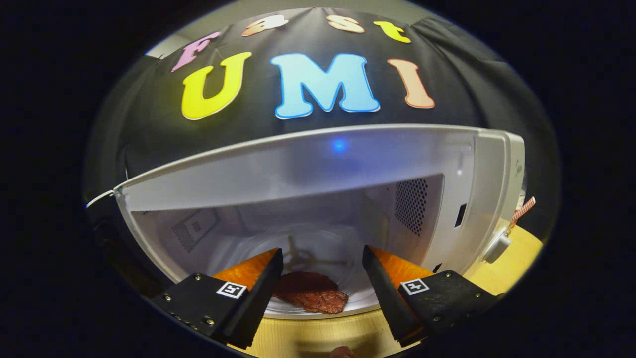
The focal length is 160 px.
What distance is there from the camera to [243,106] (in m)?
0.404

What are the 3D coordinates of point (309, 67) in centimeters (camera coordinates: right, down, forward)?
(-4.3, -44.2, 39.6)

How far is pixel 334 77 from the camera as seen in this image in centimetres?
41.4

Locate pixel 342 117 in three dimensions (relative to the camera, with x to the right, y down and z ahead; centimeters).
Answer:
(5.9, -23.4, 44.9)

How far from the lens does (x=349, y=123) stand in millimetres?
455

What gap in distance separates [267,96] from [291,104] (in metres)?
0.087

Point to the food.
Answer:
(312,292)

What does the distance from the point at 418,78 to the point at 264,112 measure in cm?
61.8

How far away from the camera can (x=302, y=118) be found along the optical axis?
1.434ft

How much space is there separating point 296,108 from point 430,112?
495mm

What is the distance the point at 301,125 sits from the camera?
17.37 inches

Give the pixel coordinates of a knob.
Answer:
(497, 246)

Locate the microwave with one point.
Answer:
(318,164)

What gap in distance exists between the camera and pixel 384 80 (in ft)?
1.408

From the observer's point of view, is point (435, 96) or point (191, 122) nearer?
point (191, 122)

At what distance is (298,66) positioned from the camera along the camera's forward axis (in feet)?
1.283

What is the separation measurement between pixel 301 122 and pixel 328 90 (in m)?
0.148

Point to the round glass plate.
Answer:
(357, 298)

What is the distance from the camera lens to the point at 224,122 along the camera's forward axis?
0.404m
